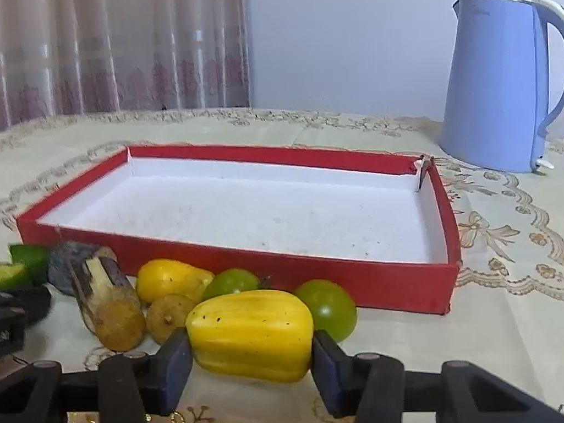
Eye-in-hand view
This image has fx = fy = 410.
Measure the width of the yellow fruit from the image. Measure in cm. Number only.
4.2
